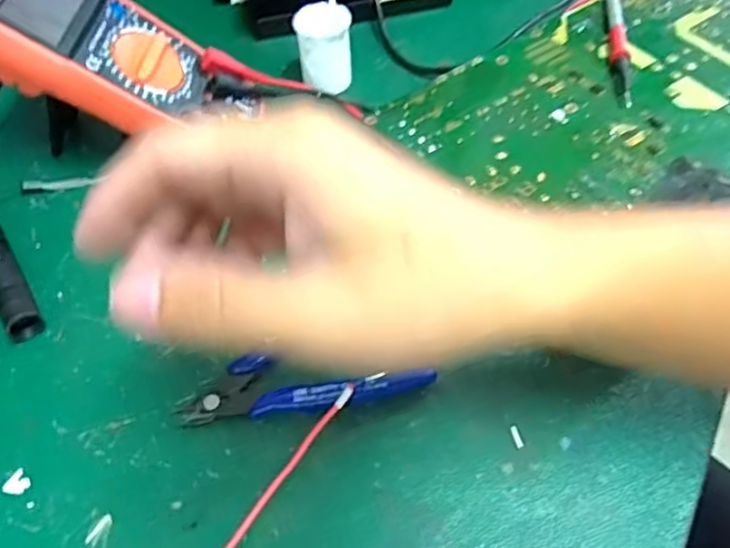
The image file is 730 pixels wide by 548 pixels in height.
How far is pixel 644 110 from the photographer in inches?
15.95

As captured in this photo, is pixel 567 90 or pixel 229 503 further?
pixel 567 90

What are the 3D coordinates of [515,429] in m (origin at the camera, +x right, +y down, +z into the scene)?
(0.072, 0.075, 0.325)

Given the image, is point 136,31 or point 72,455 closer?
point 72,455

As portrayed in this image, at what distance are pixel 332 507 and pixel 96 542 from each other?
4.15 inches

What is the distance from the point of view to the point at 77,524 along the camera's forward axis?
307 mm

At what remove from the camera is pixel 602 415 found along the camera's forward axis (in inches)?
12.95

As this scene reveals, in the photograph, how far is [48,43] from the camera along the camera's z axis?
0.367 m

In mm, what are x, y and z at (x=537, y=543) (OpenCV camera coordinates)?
(75, 117, 295)

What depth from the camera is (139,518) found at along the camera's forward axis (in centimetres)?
30.7

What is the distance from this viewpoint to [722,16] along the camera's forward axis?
1.522 ft

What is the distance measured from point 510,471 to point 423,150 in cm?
18.8

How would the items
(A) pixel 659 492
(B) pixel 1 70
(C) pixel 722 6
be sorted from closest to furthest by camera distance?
(A) pixel 659 492 → (B) pixel 1 70 → (C) pixel 722 6

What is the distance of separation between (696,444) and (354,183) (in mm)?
234

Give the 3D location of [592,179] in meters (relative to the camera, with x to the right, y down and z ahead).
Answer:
(0.126, -0.052, 0.374)

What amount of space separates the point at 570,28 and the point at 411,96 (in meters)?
0.130

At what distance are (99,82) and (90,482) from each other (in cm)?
21.4

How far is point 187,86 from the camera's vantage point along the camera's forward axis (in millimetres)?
414

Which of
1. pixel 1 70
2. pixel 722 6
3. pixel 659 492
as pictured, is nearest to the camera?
pixel 659 492

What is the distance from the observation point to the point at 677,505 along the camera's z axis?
11.98 inches

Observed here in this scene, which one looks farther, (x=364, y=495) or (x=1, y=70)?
(x=1, y=70)

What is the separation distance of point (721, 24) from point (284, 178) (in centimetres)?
40.6

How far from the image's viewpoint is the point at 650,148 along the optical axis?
385mm
